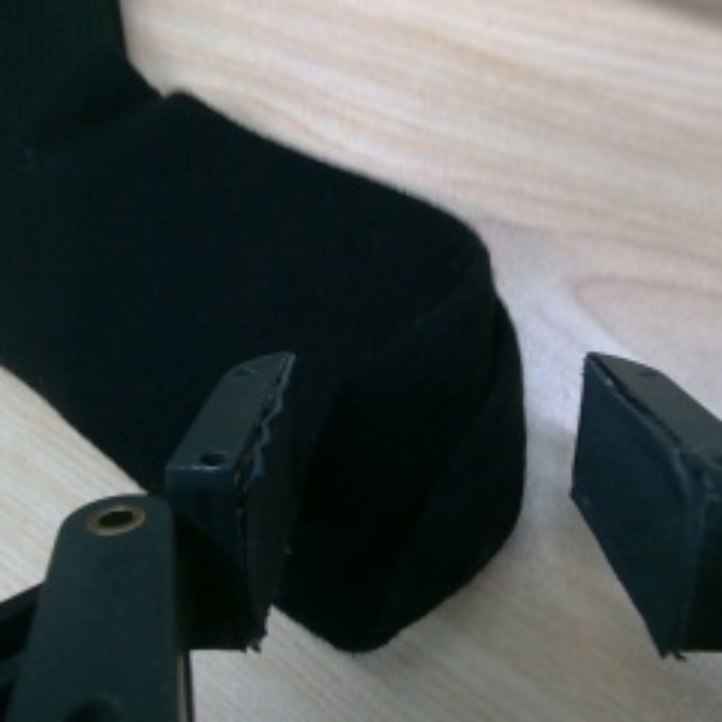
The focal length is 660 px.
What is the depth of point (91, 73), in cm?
17.8
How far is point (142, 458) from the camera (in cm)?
13.6
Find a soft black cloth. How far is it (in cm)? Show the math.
Position in the image: (118, 242)
Edge pixels: (78, 426), (284, 148)
Size in the image = √((284 - 78)² + (426 - 148)²) = 346 px
Actual size ≈ 8.2 cm
Distance = focal length × actual size / size in the image = 660 × 8.2 / 346 = 15.6 cm
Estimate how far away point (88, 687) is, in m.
0.050
